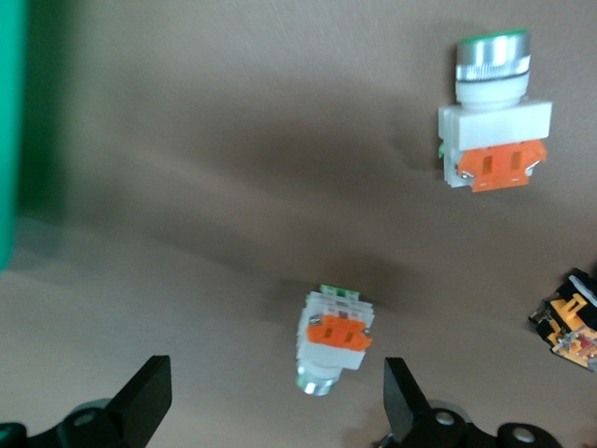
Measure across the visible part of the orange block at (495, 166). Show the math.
Real size ≈ 3.8 cm
Edges: (458, 173), (545, 159)
Size in pixels = √((545 - 458)² + (173 - 159)²) = 88 px
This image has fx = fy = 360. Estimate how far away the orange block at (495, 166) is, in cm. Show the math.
Distance = focal length × real size / size in pixels = 360 × 3.8 / 88 = 15.5 cm
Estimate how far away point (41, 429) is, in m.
0.281
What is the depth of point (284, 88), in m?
0.167
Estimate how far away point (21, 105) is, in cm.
16.8
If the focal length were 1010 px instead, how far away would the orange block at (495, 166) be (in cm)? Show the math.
Distance = focal length × real size / size in pixels = 1010 × 3.8 / 88 = 43.6 cm
